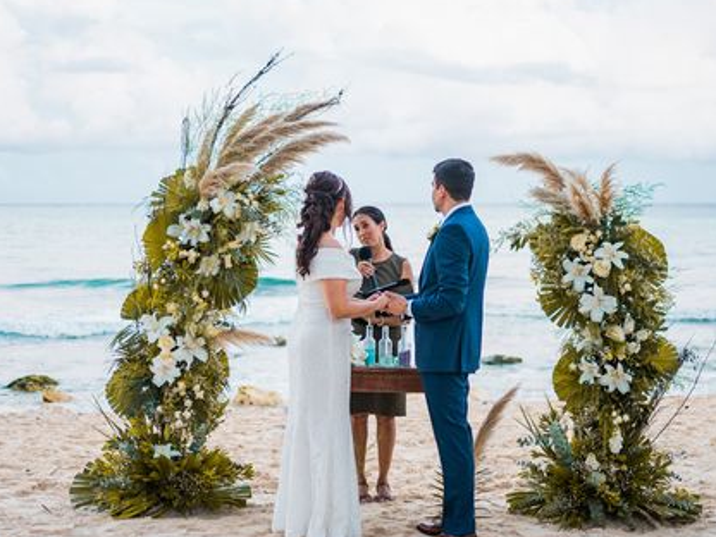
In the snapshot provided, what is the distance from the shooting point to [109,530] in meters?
7.61

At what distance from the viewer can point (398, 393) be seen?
27.2ft

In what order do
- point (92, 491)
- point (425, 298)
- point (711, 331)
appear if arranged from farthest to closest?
point (711, 331), point (92, 491), point (425, 298)

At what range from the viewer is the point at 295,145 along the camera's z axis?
804 centimetres

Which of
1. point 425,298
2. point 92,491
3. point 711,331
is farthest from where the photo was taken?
point 711,331

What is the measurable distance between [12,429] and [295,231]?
19.4ft

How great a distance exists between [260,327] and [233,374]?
9.76 m

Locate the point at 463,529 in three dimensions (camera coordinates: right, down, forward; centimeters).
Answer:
(61, 149, 721)

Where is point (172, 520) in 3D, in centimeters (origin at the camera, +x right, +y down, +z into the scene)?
(-116, 158, 790)

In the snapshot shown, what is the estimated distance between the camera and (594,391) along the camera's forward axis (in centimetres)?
791

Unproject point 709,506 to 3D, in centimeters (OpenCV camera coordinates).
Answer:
(240, 162, 855)

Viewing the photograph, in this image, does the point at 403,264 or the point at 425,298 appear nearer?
the point at 425,298

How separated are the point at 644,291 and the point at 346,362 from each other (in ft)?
6.43

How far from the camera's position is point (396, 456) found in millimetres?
10712

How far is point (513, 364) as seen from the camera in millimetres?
22745

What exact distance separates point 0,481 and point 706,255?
46.1 m

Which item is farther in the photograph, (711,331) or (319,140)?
(711,331)

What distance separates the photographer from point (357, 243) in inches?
358

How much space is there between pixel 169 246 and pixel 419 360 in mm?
1909

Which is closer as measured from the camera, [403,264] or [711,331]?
[403,264]

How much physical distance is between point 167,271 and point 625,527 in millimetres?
3303

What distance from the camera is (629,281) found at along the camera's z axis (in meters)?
7.81

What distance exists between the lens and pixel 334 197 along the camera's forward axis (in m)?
7.29
